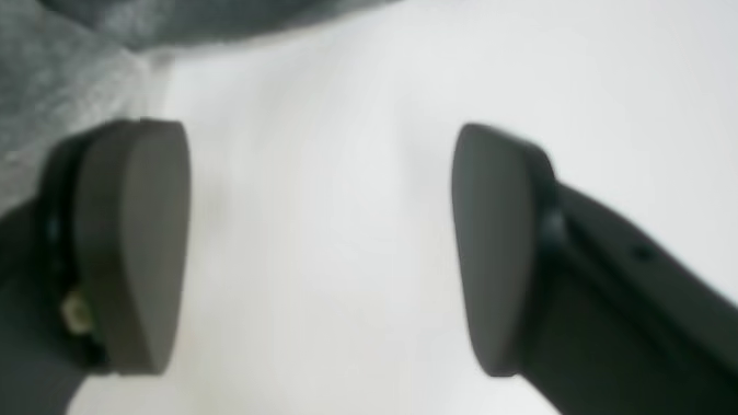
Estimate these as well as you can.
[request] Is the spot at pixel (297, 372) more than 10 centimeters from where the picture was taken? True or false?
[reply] True.
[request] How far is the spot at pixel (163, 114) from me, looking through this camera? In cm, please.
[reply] 23.1 centimeters.
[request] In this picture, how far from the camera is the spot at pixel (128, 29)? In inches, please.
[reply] 8.9 inches.
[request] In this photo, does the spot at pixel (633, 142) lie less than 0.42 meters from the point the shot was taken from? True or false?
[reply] True.
